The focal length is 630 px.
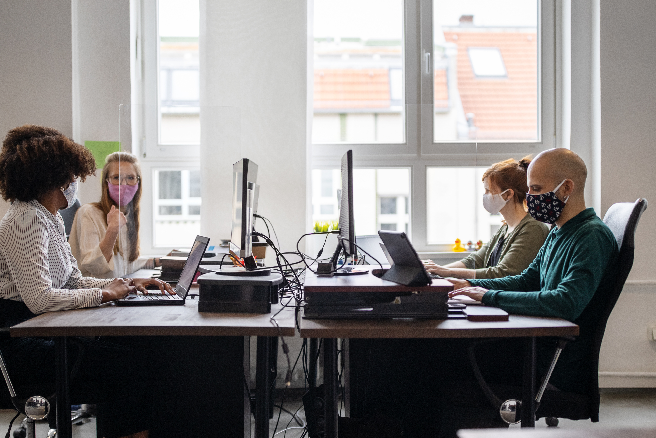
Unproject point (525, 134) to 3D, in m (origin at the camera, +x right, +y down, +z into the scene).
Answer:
(1.27, -0.54, 4.09)

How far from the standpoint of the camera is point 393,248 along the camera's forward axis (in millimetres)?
1981

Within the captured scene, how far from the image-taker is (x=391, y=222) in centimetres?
405

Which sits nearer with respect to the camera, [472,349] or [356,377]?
[472,349]

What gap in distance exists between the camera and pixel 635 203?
203 centimetres

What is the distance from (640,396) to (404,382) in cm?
202

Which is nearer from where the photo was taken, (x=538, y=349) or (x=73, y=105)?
(x=538, y=349)

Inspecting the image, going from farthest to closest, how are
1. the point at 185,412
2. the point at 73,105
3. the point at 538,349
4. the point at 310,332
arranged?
the point at 73,105 → the point at 185,412 → the point at 538,349 → the point at 310,332

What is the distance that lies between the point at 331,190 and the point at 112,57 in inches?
60.2

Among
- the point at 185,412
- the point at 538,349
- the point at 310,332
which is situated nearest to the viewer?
the point at 310,332

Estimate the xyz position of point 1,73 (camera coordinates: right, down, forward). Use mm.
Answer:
(-1865, -825, 3609)

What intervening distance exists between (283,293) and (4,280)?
100 centimetres

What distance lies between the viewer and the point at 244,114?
3.70 m

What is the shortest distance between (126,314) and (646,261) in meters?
3.10

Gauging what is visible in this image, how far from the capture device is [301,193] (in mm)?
3701

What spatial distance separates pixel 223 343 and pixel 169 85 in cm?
213

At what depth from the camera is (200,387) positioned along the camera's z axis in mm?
2458

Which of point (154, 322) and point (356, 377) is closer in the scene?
point (154, 322)

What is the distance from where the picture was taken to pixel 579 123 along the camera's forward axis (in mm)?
3909

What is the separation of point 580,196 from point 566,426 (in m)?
1.62

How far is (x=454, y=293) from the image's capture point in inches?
87.4

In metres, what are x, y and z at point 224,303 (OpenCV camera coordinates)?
(-0.34, 0.28, 2.05)

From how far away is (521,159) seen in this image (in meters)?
3.49
